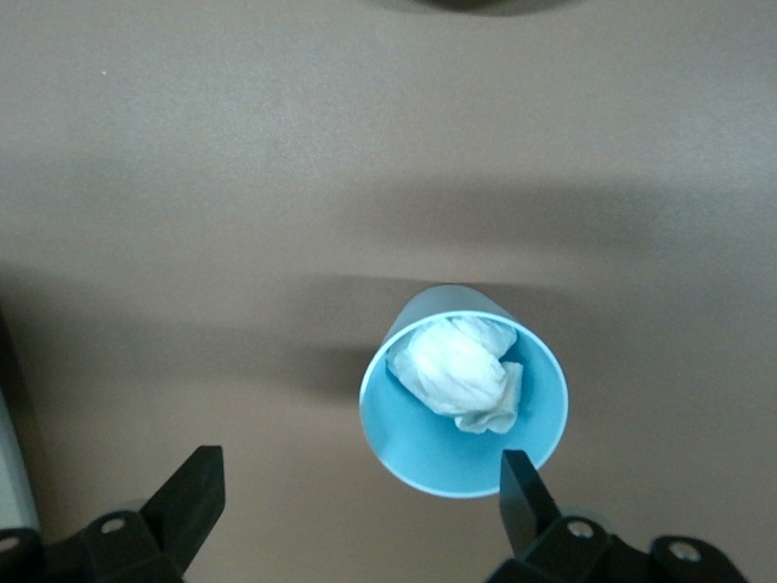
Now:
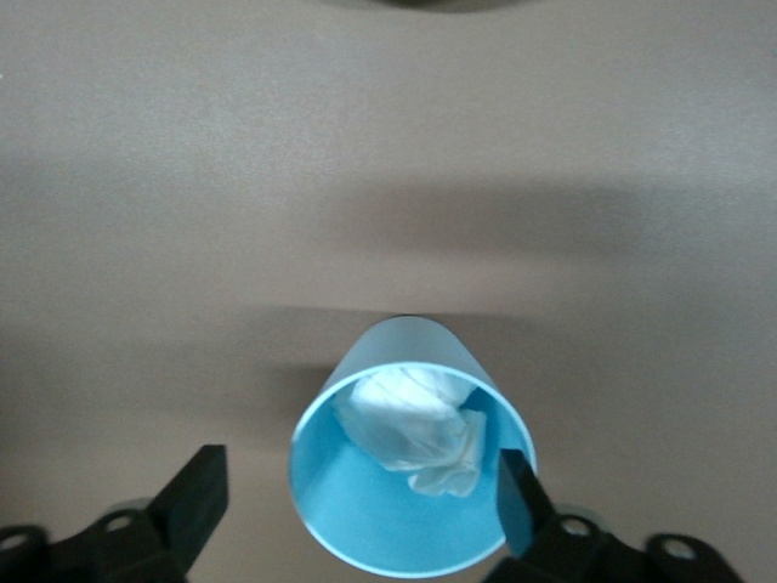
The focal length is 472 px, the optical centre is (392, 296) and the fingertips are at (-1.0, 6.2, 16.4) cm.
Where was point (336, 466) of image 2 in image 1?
[394, 410]
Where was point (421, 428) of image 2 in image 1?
[467, 376]
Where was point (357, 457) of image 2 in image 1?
[410, 402]
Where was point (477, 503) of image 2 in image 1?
[515, 439]
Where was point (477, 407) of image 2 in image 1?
[515, 359]
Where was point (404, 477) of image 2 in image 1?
[451, 419]
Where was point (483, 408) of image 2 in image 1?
[521, 361]
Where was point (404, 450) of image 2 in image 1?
[451, 395]
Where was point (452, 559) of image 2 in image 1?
[495, 482]
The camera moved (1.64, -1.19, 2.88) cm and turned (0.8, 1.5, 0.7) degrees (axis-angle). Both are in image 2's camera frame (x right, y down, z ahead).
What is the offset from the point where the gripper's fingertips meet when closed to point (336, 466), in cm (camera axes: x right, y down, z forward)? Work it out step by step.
Match in image 1: (394, 410)
Lens distortion: small
With the camera's turn undone = (394, 410) rotated by (-0.8, -1.5, -0.7) degrees = (383, 417)
Disparity in y = 417 - 466 = -49 px
Pixels from centre = 417 - 296 = 121 px
Depth = (focal length * move down - pixels from centre * move ahead) / disparity = (472 * (-1.19) - 121 * 2.88) / (-49) = (-561.68 - 348.48) / (-49) = -910.16 / (-49) = 18.6 cm
Right of the camera = (x - centre x) * depth / focal length = (336 - 392) * 18.6 / 472 = -2.2 cm
Down from the camera = (y - centre y) * depth / focal length = (466 - 296) * 18.6 / 472 = 6.7 cm
Offset = (right, down, depth) - fingertips = (-2.2, 6.7, 18.6) - (-1.0, 6.2, 16.4) = (-1.2, 0.5, 2.2) cm
Between the fingers? no
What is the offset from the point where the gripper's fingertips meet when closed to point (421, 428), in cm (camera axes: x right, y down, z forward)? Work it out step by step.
Match in image 1: (467, 376)
Lens distortion: small
With the camera's turn undone = (467, 376) rotated by (-0.8, -1.5, -0.7) degrees = (456, 382)
Disparity in y = 382 - 428 = -46 px
Pixels from centre = 382 - 296 = 86 px
Depth = (focal length * move down - pixels from centre * move ahead) / disparity = (472 * (-1.19) - 86 * 2.88) / (-46) = (-561.68 - 247.68) / (-46) = -809.36 / (-46) = 17.6 cm
Right of the camera = (x - centre x) * depth / focal length = (421 - 392) * 17.6 / 472 = 1.1 cm
Down from the camera = (y - centre y) * depth / focal length = (428 - 296) * 17.6 / 472 = 4.9 cm
Offset = (right, down, depth) - fingertips = (1.1, 4.9, 17.6) - (-1.0, 6.2, 16.4) = (2.1, -1.3, 1.2) cm
Between the fingers? maybe
